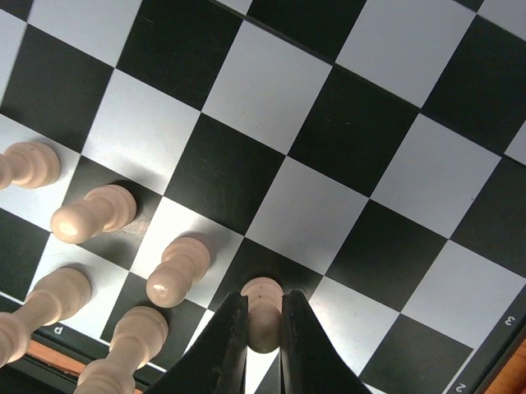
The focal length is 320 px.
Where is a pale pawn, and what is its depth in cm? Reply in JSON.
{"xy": [108, 208], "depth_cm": 9.9}
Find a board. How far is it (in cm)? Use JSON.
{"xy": [334, 143], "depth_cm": 10.6}
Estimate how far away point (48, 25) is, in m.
0.103
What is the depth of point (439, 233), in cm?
11.0
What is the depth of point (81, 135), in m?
0.109
